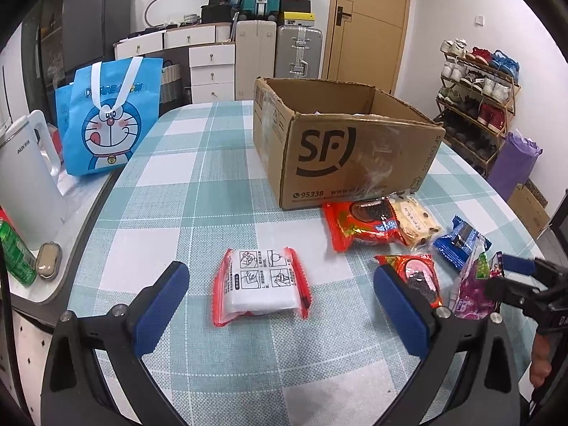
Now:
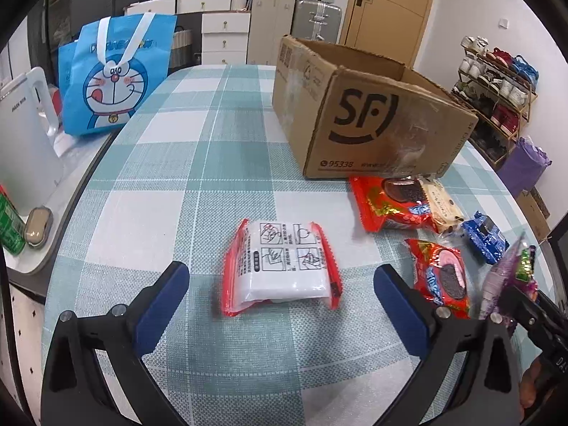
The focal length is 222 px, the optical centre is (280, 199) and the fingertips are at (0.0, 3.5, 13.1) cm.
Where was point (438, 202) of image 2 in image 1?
[411, 217]
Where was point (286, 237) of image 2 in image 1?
[261, 262]
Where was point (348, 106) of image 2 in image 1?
[309, 145]
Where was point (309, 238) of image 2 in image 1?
[280, 261]
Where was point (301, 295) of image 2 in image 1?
[275, 307]
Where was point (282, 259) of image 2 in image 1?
[258, 279]
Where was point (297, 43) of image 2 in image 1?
[267, 87]
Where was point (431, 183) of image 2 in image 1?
[403, 200]
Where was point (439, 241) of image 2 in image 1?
[413, 253]
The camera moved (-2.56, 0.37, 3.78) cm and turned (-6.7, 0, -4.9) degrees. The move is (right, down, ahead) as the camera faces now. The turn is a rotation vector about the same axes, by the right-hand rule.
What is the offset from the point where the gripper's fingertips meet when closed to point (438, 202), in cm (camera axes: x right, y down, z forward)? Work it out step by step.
Same point in image 1: (411, 217)
Lens distortion: too large to triangulate
Depth by eye ≈ 23.5 cm
Right of the camera ≈ 20.6 cm
Down from the camera ≈ 0.4 cm
Offset = (right, down, depth) - fingertips = (20.6, 0.4, 23.5) - (0.0, 3.5, 13.1) = (20.6, -3.1, 10.4) cm
Would closing now pinch that exact spot? no
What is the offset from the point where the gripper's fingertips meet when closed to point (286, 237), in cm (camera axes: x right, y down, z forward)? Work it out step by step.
Same point in image 1: (261, 262)
Lens distortion: small
Without the rotation = (261, 262) rotated by (6.7, 0, 4.9) degrees = (257, 233)
Shift in x = 257 - 286 = -29 px
Pixels from centre = 257 - 280 = -23 px
Depth = (focal length · move right - pixels from centre · move ahead) / shift = (222 · (-2.56) - (-23) · 3.78) / (-29) = (-568.32 - (-86.94)) / (-29) = -481.38 / (-29) = 16.6 cm
Right of the camera = (x - centre x) · depth / focal length = (286 - 280) · 16.6 / 222 = 0.4 cm
Down from the camera = (y - centre y) · depth / focal length = (237 - 199) · 16.6 / 222 = 2.8 cm
Offset = (right, down, depth) - fingertips = (0.4, 2.8, 16.6) - (0.0, 3.5, 13.1) = (0.4, -0.7, 3.5) cm
Would closing now pinch that exact spot? no
